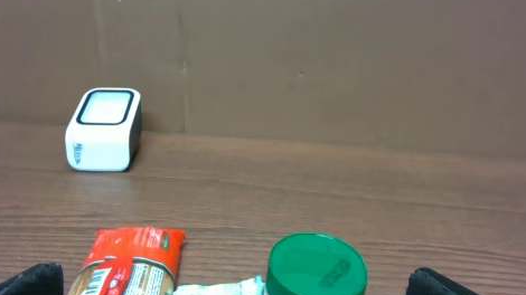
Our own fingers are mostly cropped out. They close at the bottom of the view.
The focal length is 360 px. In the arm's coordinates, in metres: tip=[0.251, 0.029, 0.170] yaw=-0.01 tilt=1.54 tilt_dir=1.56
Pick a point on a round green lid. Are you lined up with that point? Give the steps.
Round green lid: pixel (318, 275)
Where the gripper would land if lowered straight down: below the picture
Gap right in the picture ~ 0.056 m
Gap up in the picture ~ 0.104 m
Picture right, in the arm's axes = (cos(yaw), sin(yaw)) = (cos(-0.01), sin(-0.01)) = (1.000, -0.010)
Picture up, in the arm's axes = (-sin(yaw), cos(yaw)) = (0.010, 1.000)
Move = gap right * picture right + gap up * picture up = 0.056 * (1.000, -0.010) + 0.104 * (0.010, 1.000) = (0.057, 0.103) m
Target = tip + move = (0.251, 0.029) + (0.057, 0.103) = (0.308, 0.132) m
Distance to move = sqrt(0.057**2 + 0.103**2) = 0.118 m
Lined up (within 0.02 m)? 0.118 >= 0.02, so no
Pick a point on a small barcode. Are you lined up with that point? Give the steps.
Small barcode: pixel (92, 293)
Where the gripper would land if lowered straight down: below the picture
Gap right in the picture ~ -0.103 m
Gap up in the picture ~ 0.123 m
Picture right, in the arm's axes = (cos(yaw), sin(yaw)) = (cos(-0.01), sin(-0.01)) = (1.000, -0.010)
Picture up, in the arm's axes = (-sin(yaw), cos(yaw)) = (0.010, 1.000)
Move = gap right * picture right + gap up * picture up = -0.103 * (1.000, -0.010) + 0.123 * (0.010, 1.000) = (-0.102, 0.124) m
Target = tip + move = (0.251, 0.029) + (-0.102, 0.124) = (0.149, 0.153) m
Distance to move = sqrt((-0.102)**2 + 0.124**2) = 0.161 m
Lined up (within 0.02 m)? 0.161 >= 0.02, so no
